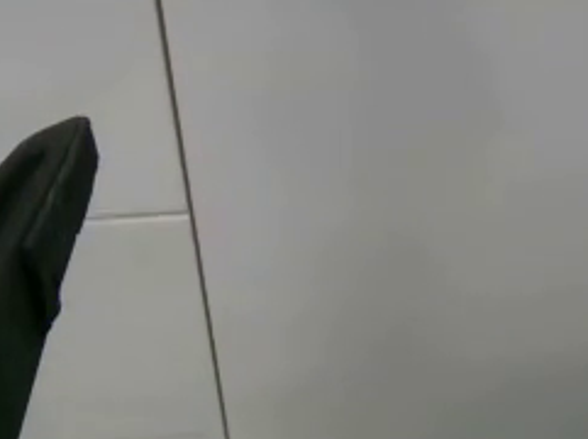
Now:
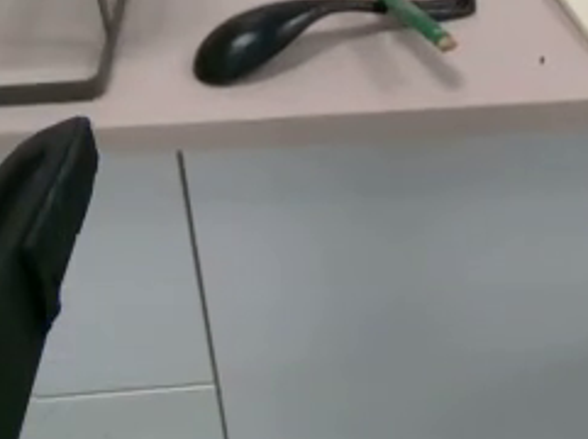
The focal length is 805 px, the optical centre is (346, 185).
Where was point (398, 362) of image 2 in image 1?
[412, 180]
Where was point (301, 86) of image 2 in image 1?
out of view
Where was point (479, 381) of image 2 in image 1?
[509, 215]
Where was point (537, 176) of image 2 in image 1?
out of view
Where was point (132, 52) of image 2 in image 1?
out of view
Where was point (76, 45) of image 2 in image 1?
out of view
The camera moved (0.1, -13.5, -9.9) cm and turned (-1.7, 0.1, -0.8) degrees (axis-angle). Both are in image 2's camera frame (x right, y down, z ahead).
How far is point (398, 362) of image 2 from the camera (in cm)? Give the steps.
Same point in image 1: (412, 180)
Lens distortion: small
With the camera's turn undone = (412, 180) rotated by (1.7, -0.1, 0.8) degrees = (411, 157)
Shift in y = 157 - 362 = -205 px
Pixels from centre = 157 - 185 = -28 px
Depth = (focal length × move down - pixels from centre × move ahead) / shift = (805 × (-13.5) - (-28) × (-9.9)) / (-205) = (-10867.5 - 277.2) / (-205) = -11144.7 / (-205) = 54.4 cm
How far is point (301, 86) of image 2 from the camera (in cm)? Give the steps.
Same point in image 1: out of view, so can't triangulate
Depth by eye ≈ 39.8 cm
